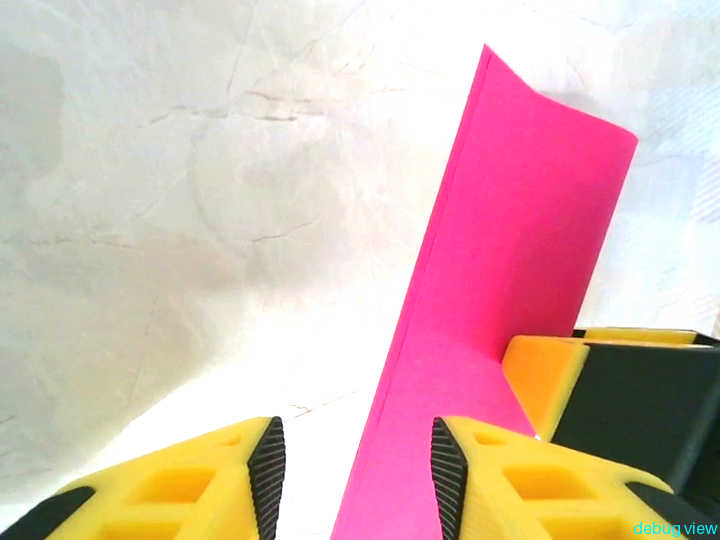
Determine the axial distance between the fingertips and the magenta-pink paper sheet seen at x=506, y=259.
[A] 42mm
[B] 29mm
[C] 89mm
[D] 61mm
C
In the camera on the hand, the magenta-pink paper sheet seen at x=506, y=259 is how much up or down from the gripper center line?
1mm up
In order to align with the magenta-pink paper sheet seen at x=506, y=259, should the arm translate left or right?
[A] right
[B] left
A
